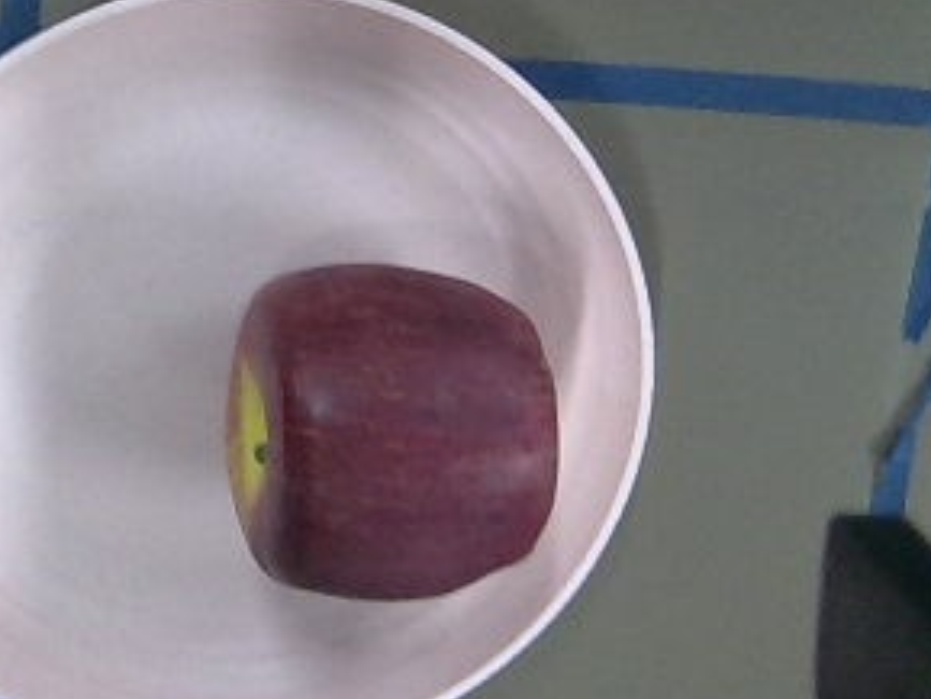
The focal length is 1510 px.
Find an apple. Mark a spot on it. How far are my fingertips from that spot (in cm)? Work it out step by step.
Where the fingertips would meet: at (363, 550), depth ≈ 15.9 cm
Apple: at (391, 384), depth ≈ 31.1 cm
Ahead = object depth − fingertip depth = 31.1 − 15.9 = 15.2 cm
Right of the fingertips ≈ 1.7 cm
Down from the fingertips ≈ 0.3 cm
Distance = √(ahead² + right² + down²) = √(15.2² + 1.7² + 0.3²) = 15.3 cm
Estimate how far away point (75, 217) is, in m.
0.367
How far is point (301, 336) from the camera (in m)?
0.318
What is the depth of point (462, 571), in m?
0.319
